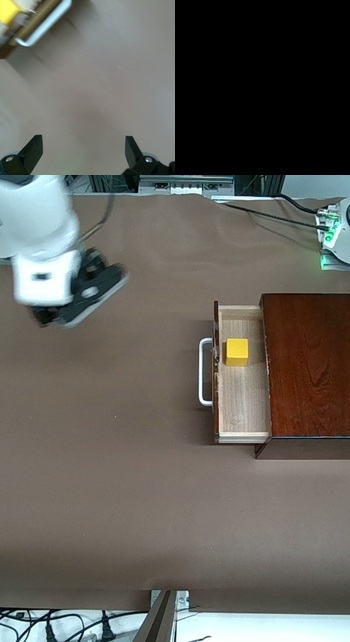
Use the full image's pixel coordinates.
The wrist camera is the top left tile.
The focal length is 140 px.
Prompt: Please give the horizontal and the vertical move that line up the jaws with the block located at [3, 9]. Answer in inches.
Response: 8 to the left, 9 up

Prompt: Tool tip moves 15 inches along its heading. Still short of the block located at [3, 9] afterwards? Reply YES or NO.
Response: NO.

